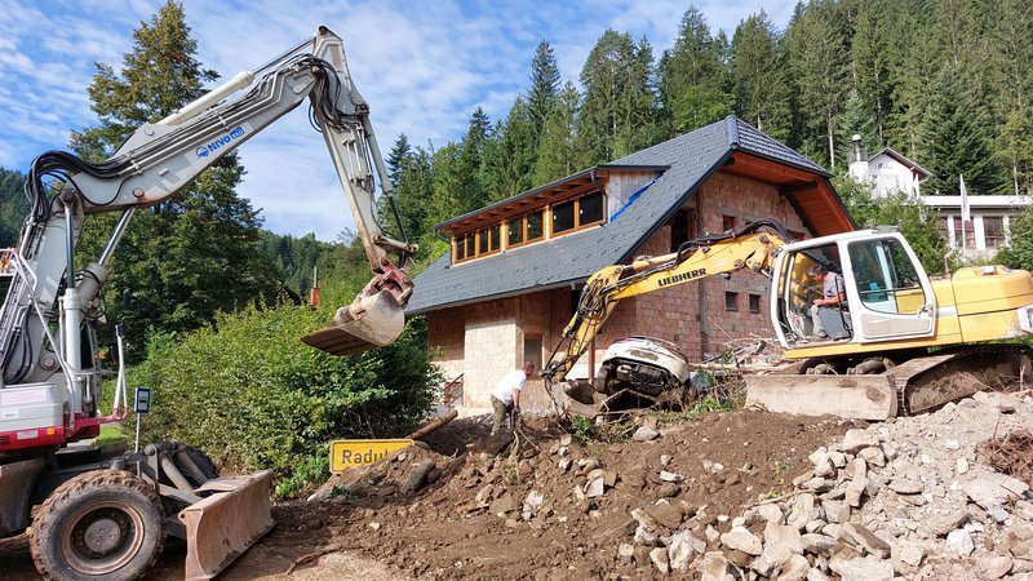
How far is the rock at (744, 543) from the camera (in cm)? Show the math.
Edges: (720, 536), (763, 548)
Actual size ≈ 39.1 cm
Apparent size = √((763 - 720)² + (548 - 536)²) = 45 px
Focal length ≈ 710 px
Depth = focal length × actual size / apparent size = 710 × 39.1 / 45 = 616.9 cm
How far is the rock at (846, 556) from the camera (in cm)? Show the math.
Edges: (831, 570), (854, 547)
Actual size ≈ 26.8 cm
Apparent size = √((854 - 831)² + (570 - 547)²) = 33 px
Depth = focal length × actual size / apparent size = 710 × 26.8 / 33 = 576.6 cm
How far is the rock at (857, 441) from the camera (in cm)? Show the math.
Edges: (840, 448), (877, 436)
Actual size ≈ 40.3 cm
Apparent size = √((877 - 840)² + (448 - 436)²) = 39 px
Depth = focal length × actual size / apparent size = 710 × 40.3 / 39 = 733.7 cm
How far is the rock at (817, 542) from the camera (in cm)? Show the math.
Edges: (801, 542), (838, 543)
Actual size ≈ 31.1 cm
Apparent size = √((838 - 801)² + (543 - 542)²) = 37 px
Depth = focal length × actual size / apparent size = 710 × 31.1 / 37 = 596.8 cm
